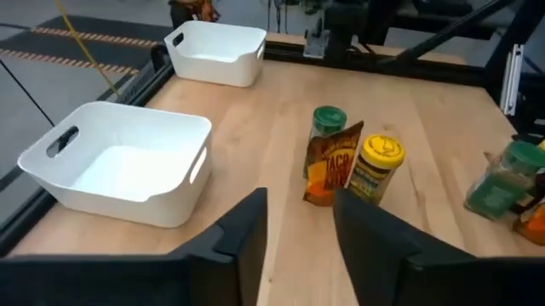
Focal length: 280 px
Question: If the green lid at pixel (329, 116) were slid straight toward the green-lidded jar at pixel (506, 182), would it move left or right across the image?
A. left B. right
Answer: B

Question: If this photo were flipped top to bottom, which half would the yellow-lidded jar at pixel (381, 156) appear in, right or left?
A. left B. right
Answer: B

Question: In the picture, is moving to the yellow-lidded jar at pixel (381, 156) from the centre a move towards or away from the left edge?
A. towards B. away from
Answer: B

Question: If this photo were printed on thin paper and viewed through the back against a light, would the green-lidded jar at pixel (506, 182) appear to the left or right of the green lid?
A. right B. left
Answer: B

